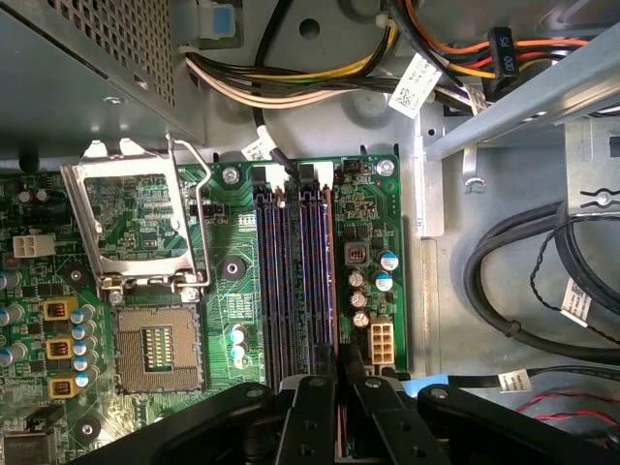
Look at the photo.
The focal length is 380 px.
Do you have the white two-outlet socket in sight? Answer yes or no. no
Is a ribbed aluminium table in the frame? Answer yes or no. no
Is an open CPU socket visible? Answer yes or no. yes
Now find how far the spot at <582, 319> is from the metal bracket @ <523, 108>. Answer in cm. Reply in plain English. Estimated: 13.5 cm.
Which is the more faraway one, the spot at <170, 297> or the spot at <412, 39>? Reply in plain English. The spot at <170, 297> is the farther one.
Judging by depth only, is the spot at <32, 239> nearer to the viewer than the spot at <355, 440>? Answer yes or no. no
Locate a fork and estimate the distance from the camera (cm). This photo doesn't show any fork.
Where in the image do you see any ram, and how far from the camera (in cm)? <331, 292>, 17.1 cm
